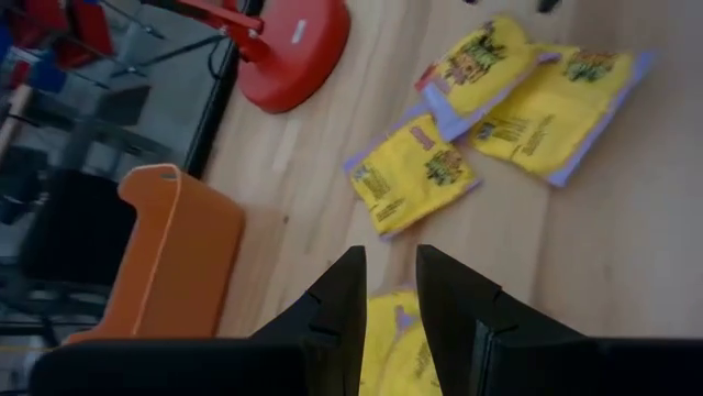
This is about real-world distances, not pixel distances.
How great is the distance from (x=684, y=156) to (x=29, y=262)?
249.5 centimetres

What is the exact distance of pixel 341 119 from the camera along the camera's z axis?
12.65 inches

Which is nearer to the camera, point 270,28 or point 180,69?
point 270,28

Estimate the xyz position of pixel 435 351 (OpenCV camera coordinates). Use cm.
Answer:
(2.0, 3.7, 8.8)

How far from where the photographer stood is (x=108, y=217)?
6.855 feet

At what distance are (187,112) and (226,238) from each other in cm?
261.2

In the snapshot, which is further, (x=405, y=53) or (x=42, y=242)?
(x=42, y=242)

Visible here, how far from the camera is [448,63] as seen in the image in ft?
0.833

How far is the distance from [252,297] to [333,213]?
0.110 meters

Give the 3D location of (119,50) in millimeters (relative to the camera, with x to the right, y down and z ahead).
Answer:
(-2300, -1480, 3448)

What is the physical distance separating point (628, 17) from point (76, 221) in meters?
2.479

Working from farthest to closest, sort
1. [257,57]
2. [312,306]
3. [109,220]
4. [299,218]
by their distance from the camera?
[109,220] → [257,57] → [299,218] → [312,306]

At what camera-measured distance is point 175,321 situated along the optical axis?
29.6 cm

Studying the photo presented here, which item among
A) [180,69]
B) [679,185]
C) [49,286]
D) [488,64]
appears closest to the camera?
[679,185]

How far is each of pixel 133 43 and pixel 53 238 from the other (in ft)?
7.896

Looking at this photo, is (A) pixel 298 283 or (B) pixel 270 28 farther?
(B) pixel 270 28

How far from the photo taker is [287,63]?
353mm

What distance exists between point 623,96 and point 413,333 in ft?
0.559

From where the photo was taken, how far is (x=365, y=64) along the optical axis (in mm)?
325

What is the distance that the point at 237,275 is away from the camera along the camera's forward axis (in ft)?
1.121

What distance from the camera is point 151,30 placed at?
340.8 centimetres

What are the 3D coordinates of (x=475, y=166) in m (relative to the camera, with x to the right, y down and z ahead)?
(0.079, -0.022, 0.231)

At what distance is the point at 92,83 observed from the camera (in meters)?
3.709
